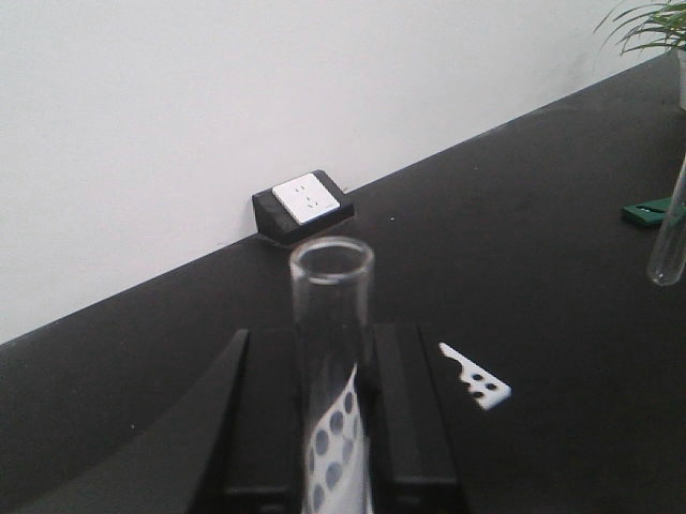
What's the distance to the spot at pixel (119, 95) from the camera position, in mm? The camera is 697 millimetres from the spot at pixel (119, 95).
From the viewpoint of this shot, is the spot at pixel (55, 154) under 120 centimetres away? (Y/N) Y
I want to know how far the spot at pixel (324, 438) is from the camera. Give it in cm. Roughly 10.2 centimetres.
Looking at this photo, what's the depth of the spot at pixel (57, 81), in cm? 64.7 centimetres.
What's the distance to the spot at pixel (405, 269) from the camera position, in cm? 73.0 centimetres.
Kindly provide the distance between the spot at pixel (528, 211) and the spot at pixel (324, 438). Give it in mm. Roughly 806 millimetres in a straight line.
